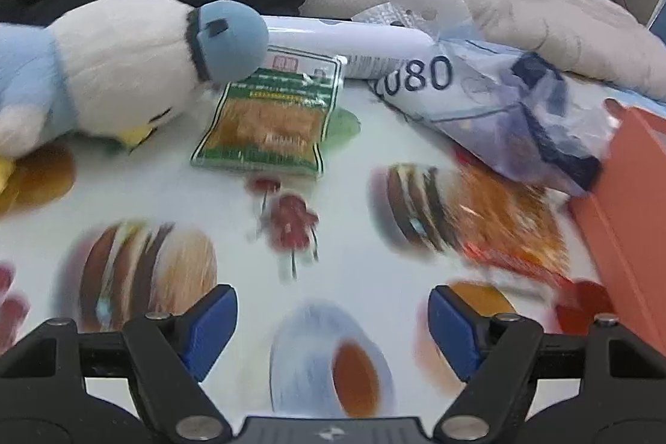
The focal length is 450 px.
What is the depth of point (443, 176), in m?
0.374
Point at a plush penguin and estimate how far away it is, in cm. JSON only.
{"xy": [118, 65], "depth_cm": 25.3}
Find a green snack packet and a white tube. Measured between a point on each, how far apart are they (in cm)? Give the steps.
Green snack packet: at (272, 120), depth ≈ 35.6 cm
White tube: at (376, 52), depth ≈ 41.9 cm
Difference across the image ≈ 11.8 cm
Depth difference = 41.9 - 35.6 = 6.3 cm
Distance = √(difference across the image² + depth difference²) = √(11.8² + 6.3²) = 13.4 cm
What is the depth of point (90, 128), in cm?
27.9
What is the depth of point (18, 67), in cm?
21.9
